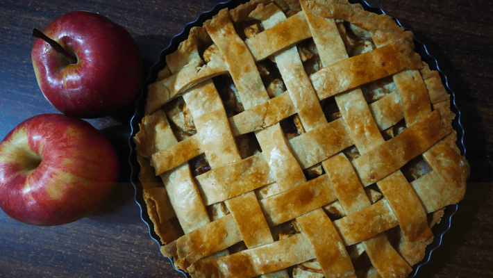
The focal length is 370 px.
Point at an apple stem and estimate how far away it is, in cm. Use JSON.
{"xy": [55, 46], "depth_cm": 23.3}
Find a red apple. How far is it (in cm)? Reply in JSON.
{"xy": [87, 65], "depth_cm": 23.9}
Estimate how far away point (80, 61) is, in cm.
24.2
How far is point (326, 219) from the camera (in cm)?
23.1
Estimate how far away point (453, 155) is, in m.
0.236
